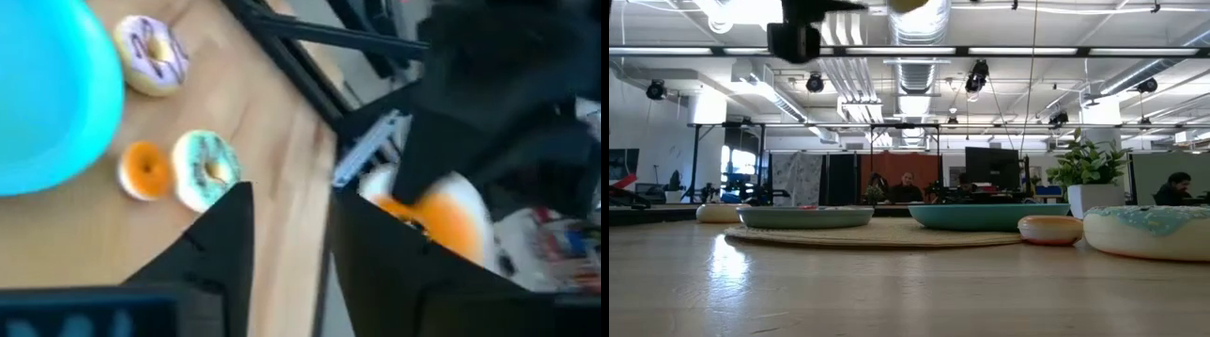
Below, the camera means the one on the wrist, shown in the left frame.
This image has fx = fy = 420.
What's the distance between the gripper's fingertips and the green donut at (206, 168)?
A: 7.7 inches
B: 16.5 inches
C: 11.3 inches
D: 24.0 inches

C

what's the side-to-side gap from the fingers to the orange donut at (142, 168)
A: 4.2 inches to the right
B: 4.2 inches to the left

B

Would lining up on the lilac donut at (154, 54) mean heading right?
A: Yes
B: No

B

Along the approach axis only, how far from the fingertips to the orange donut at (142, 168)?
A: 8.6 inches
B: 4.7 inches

A

